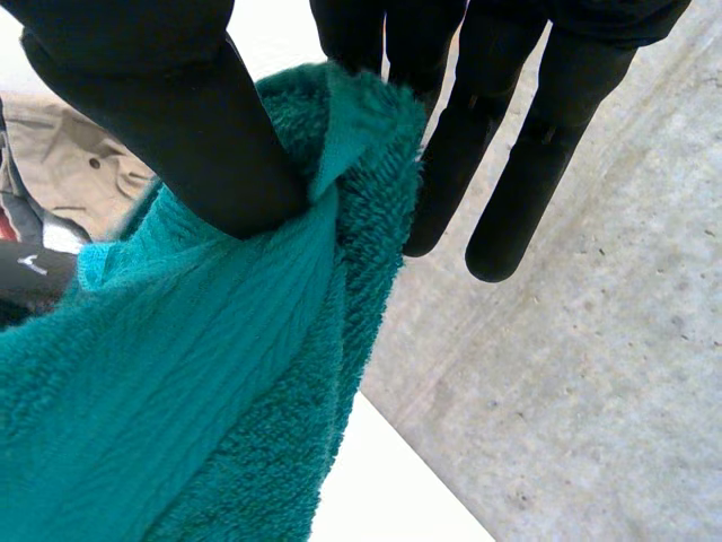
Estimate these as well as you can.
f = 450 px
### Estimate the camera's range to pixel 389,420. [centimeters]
76.5 centimeters

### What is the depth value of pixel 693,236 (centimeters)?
57.5 centimeters

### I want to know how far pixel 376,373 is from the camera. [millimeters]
790 millimeters

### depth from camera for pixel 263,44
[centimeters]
82.4 centimeters

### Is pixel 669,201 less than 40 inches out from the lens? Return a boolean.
true

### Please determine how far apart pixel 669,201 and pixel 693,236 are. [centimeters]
5.5 centimeters

